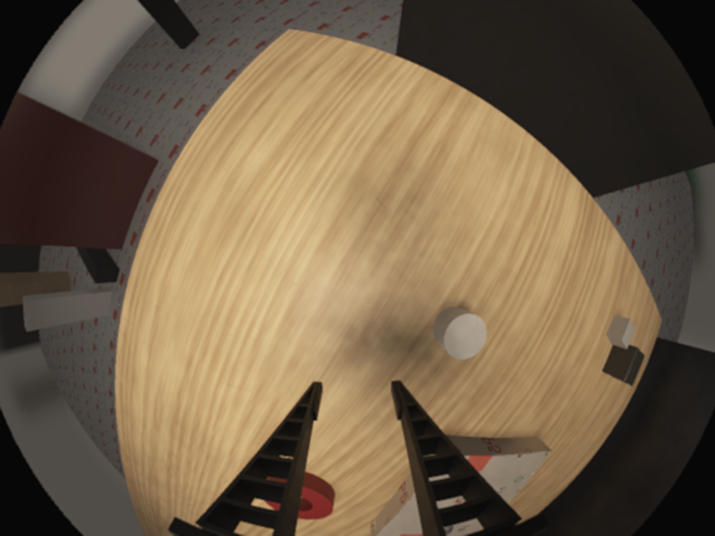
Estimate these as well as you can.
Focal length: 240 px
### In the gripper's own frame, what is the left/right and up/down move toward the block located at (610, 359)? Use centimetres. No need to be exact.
28 centimeters to the right / 5 centimeters down

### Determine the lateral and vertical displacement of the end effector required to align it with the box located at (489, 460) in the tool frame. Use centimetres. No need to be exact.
10 centimeters to the right / 10 centimeters down

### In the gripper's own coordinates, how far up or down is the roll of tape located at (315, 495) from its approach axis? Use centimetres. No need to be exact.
14 centimeters down

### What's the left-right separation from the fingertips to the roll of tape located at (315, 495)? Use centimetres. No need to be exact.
4 centimeters to the left

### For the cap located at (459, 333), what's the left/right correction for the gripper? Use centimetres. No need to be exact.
6 centimeters to the right

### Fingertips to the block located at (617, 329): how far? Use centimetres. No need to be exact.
27 centimeters

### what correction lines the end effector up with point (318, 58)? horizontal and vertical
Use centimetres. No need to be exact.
3 centimeters to the left / 23 centimeters up

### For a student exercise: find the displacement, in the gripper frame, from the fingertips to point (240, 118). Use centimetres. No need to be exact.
10 centimeters to the left / 17 centimeters up / 8 centimeters forward

